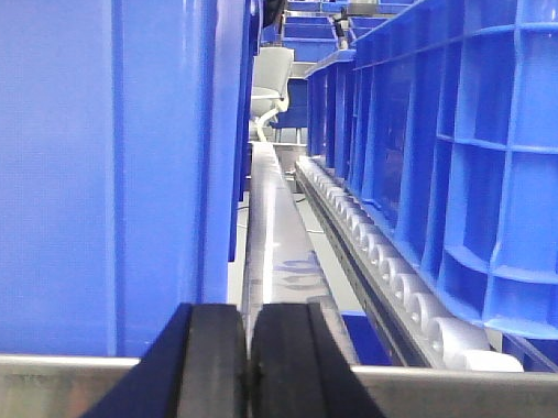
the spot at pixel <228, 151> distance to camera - 0.22 meters
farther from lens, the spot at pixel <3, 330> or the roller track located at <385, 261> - the roller track located at <385, 261>
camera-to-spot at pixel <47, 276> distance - 0.20 meters
